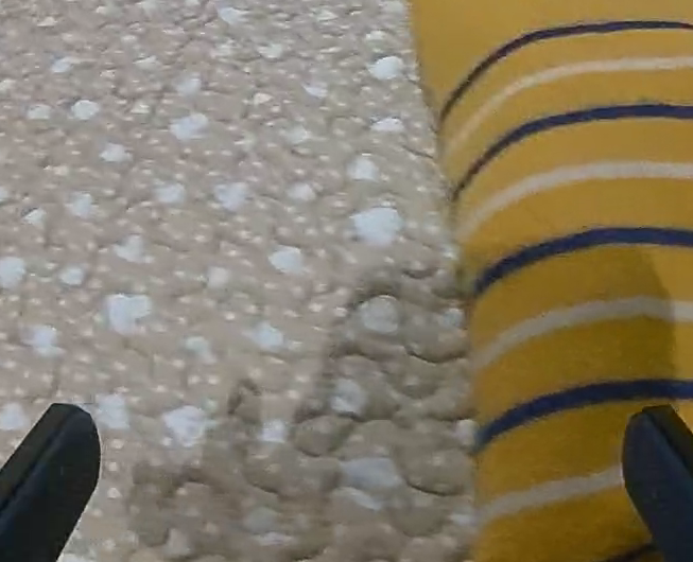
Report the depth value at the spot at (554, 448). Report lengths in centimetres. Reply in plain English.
From the lens, the spot at (554, 448) is about 14.3 centimetres away.
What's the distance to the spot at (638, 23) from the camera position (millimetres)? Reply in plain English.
The distance from the camera to the spot at (638, 23) is 203 millimetres.
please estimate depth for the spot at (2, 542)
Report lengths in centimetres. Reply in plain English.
In camera coordinates, the spot at (2, 542) has a depth of 7.8 centimetres.
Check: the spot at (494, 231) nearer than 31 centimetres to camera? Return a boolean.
True
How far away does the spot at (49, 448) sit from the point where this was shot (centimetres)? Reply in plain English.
The camera is separated from the spot at (49, 448) by 9.8 centimetres.
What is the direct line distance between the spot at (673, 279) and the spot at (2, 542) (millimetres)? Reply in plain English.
The distance separating the spot at (673, 279) and the spot at (2, 542) is roughly 163 millimetres.
